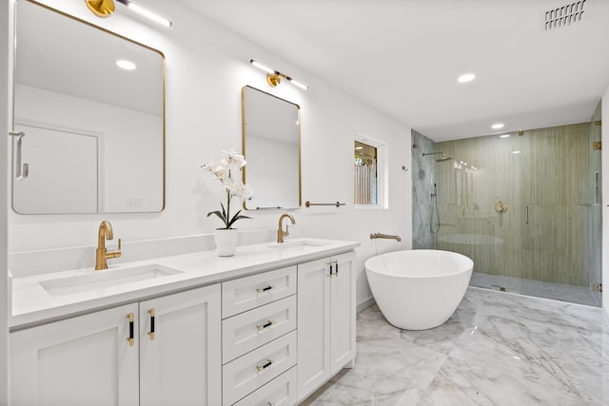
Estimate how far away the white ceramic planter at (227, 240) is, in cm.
160.2
